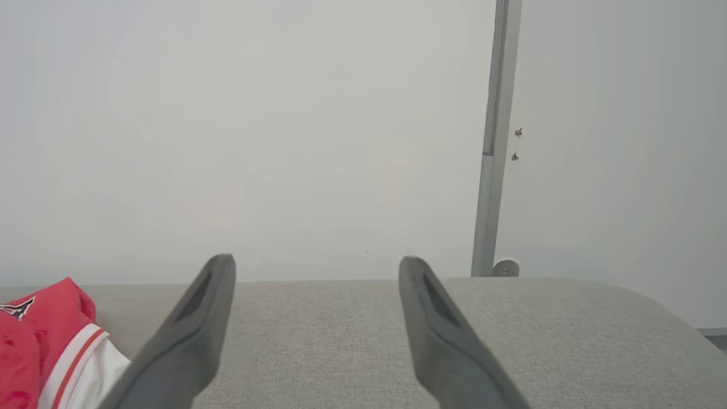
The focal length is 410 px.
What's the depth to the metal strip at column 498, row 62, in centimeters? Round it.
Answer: 61 centimeters
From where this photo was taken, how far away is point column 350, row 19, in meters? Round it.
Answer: 0.53 meters
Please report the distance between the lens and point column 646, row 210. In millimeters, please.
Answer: 730 millimeters
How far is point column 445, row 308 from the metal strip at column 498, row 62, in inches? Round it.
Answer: 23 inches
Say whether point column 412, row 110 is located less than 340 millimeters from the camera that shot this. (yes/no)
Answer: no
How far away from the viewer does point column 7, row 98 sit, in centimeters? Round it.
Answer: 52 centimeters
